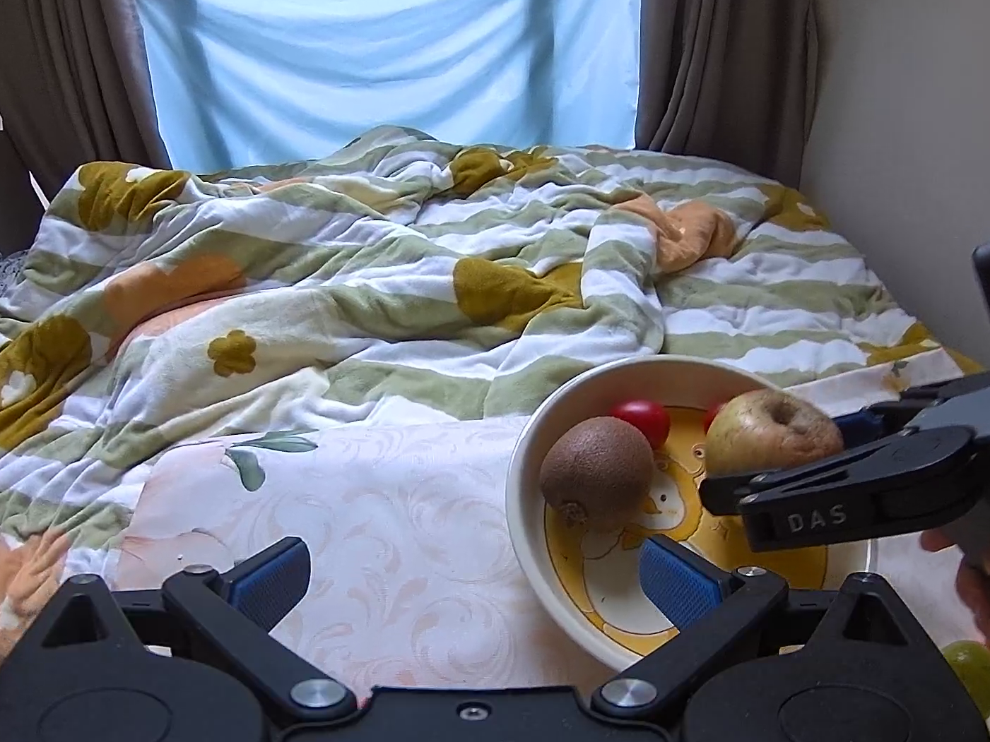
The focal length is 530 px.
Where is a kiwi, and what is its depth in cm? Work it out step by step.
Position in the image: (598, 471)
Edge pixels: (548, 452), (645, 494)
Size in pixels = √((645 - 548)² + (494 - 452)²) = 106 px
Physical size ≈ 5.2 cm
Depth = focal length × physical size / size in pixels = 530 × 5.2 / 106 = 26.0 cm
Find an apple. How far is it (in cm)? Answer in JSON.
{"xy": [766, 430], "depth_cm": 21.7}
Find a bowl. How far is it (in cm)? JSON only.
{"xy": [581, 574], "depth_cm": 24.3}
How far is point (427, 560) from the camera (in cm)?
25.9
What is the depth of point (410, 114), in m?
1.217
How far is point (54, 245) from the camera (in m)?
0.707
